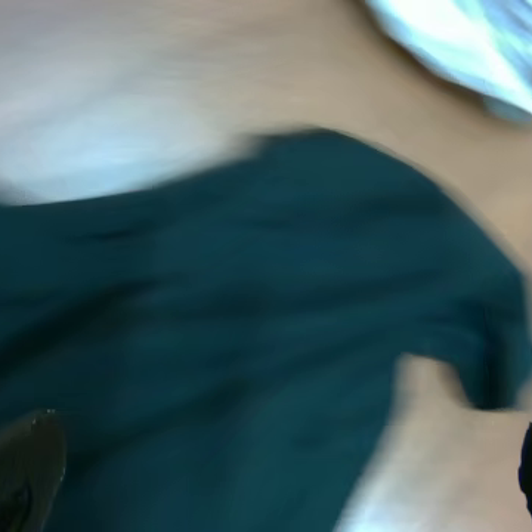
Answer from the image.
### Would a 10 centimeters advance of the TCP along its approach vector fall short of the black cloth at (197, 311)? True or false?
true

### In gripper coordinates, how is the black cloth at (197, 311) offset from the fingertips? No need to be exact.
left 6 centimeters / down 8 centimeters / forward 19 centimeters

